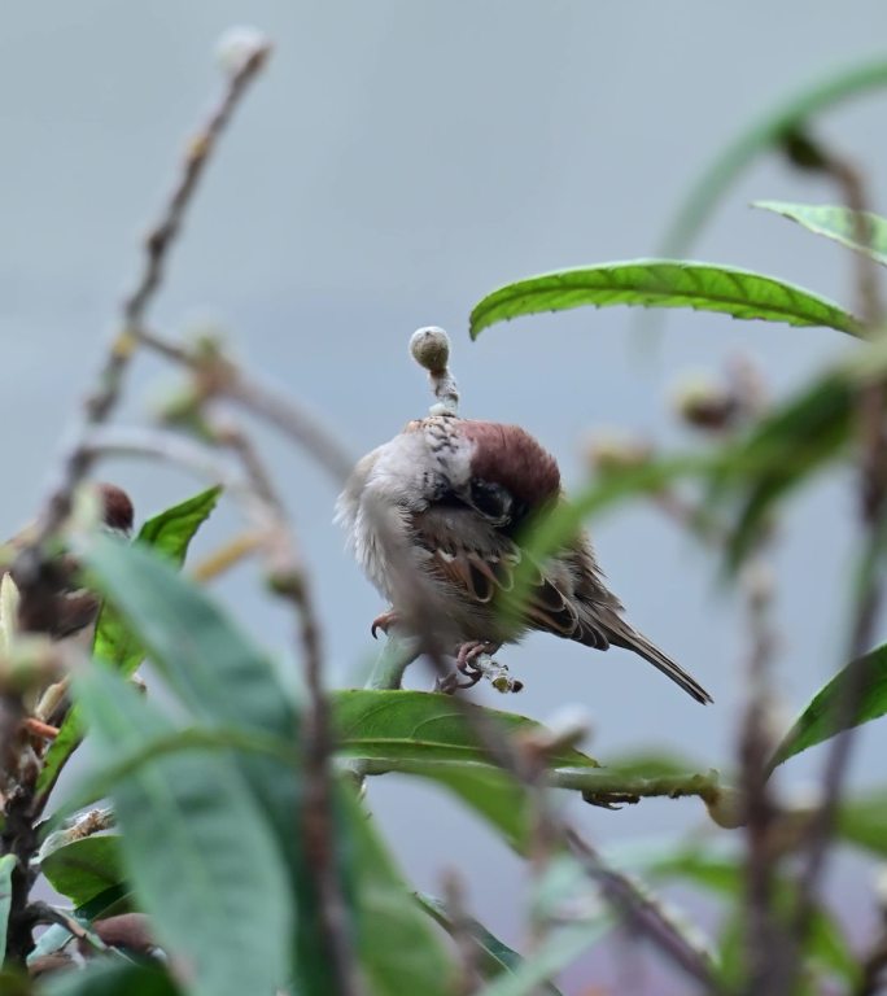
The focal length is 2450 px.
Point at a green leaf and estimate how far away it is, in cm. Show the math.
Location: (662, 295)
Endpoints: (475, 306), (860, 326)
Size in the image = sqrt((860 - 475)^2 + (326 - 306)^2) = 386 px
Physical size: about 10.5 cm
Depth = focal length * physical size / size in the image = 2450 * 10.5 / 386 = 66.6 cm
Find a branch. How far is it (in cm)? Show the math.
Location: (144, 292)
Endpoints: (39, 545), (257, 39)
Size in the image = sqrt((257 - 39)^2 + (545 - 39)^2) = 551 px
Physical size: about 11.8 cm
Depth = focal length * physical size / size in the image = 2450 * 11.8 / 551 = 52.5 cm
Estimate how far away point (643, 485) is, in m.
0.503
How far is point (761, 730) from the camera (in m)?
0.493
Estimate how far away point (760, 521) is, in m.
0.502
